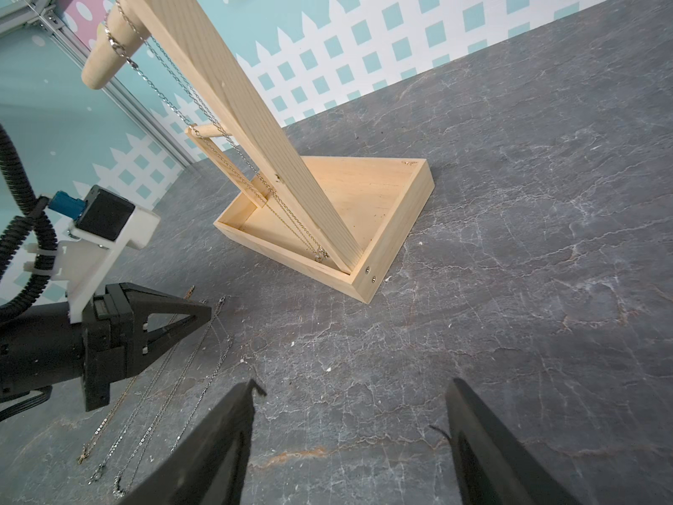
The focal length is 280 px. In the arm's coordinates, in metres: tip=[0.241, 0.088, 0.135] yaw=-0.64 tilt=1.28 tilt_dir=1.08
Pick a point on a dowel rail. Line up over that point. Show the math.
Dowel rail: at (102, 57)
Going straight down, the gripper lands at: (440, 470)
Gap right in the picture ≈ -0.141 m
Gap up in the picture ≈ 0.201 m
Picture right, in the arm's axes = (cos(yaw), sin(yaw)) = (cos(-0.64), sin(-0.64)) = (0.802, -0.597)
Picture up, in the arm's axes = (-sin(yaw), cos(yaw)) = (0.597, 0.802)
Move = gap right × picture right + gap up × picture up = -0.141 × (0.802, -0.597) + 0.201 × (0.597, 0.802) = (0.007, 0.245) m
Goal = tip + move = (0.241, 0.088) + (0.007, 0.245) = (0.248, 0.333) m
Distance to move = √(0.007² + 0.245²) = 0.245 m
Lined up already (within 0.02 m)? 0.245 ≥ 0.02, so no
